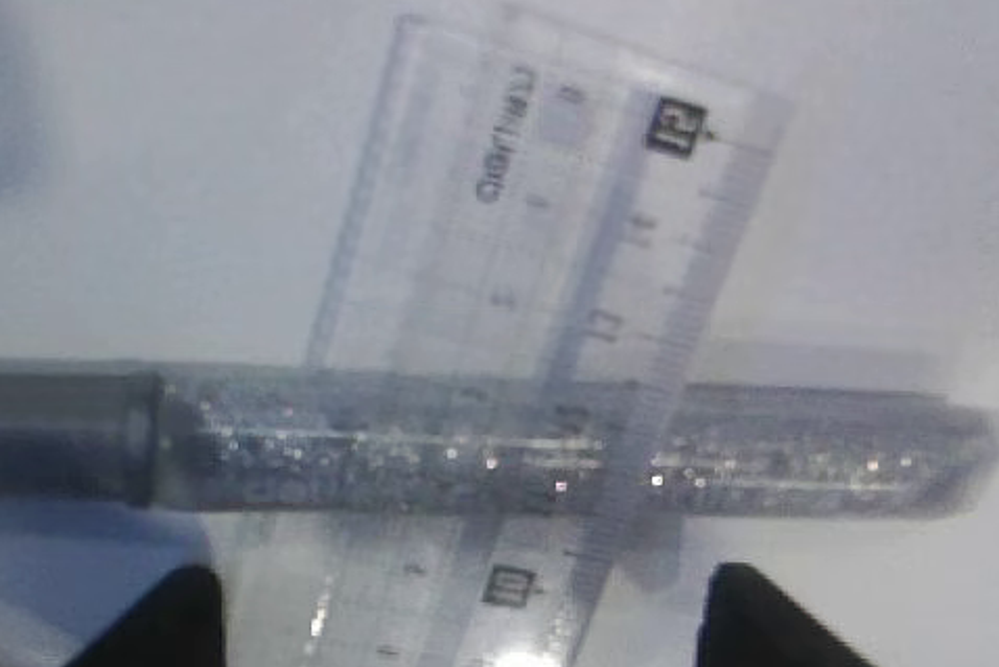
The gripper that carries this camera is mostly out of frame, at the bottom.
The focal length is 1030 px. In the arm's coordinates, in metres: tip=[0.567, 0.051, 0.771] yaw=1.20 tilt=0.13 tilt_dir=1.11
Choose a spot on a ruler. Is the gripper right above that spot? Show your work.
Ruler: at (538, 425)
Where the gripper would land: (463, 638)
Error right in the picture ≈ 0.008 m
Error up in the picture ≈ 0.028 m
Picture right, in the arm's axes = (cos(yaw), sin(yaw)) = (cos(1.20), sin(1.20)) = (0.362, 0.932)
Picture up, in the arm's axes = (-sin(yaw), cos(yaw)) = (-0.932, 0.362)
Move = error right × picture right + error up × picture up = 0.008 × (0.362, 0.932) + 0.028 × (-0.932, 0.362) = (-0.023, 0.018) m
New position = tip + move = (0.567, 0.051) + (-0.023, 0.018) = (0.544, 0.069) m
Length of the move = √((-0.023)² + 0.018²) = 0.029 m
Lined up (within 0.02 m)? 0.029 ≥ 0.02, so no
